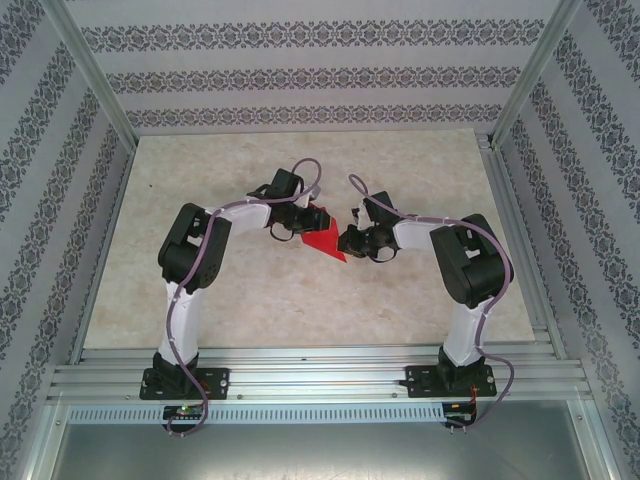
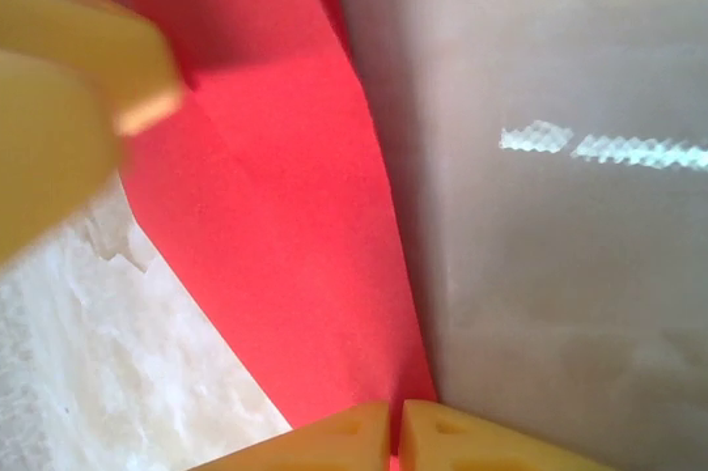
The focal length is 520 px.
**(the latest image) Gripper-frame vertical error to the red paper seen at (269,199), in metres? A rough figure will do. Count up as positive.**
0.03

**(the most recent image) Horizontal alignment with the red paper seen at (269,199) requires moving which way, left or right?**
left

